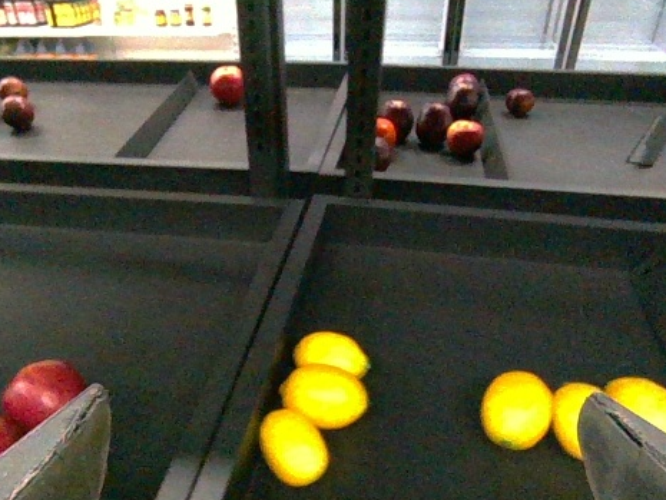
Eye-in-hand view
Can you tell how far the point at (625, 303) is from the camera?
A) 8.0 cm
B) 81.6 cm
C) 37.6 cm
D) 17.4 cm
B)
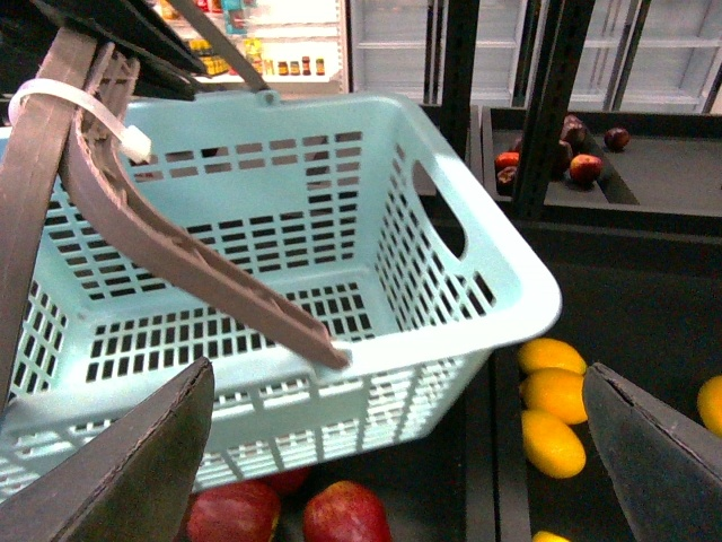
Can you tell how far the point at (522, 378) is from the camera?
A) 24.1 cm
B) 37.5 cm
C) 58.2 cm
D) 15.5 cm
C)
